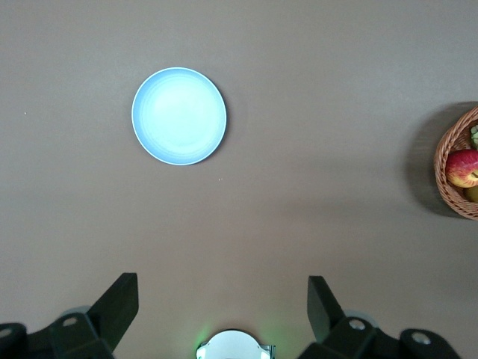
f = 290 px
(1) Toward which side of the frame must the blue plate at <178, 111> be moved to get to the apple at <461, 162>? Say left or right.
Solution: Right
(2) Is the blue plate at <178, 111> less than 0.4 m in width? (yes/no)
Solution: Yes
(3) State whether the wicker basket at <457, 138> lies to the right or left of the blue plate at <178, 111> as seen in the image.
Solution: Right
